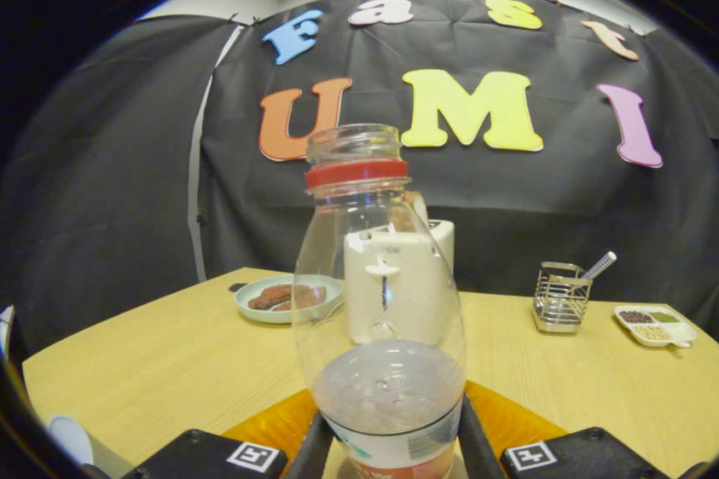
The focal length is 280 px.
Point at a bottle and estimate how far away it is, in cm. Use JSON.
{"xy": [379, 338], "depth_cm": 8.1}
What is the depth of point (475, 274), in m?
0.618
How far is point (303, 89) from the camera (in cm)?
64.0
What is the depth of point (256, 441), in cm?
7.8
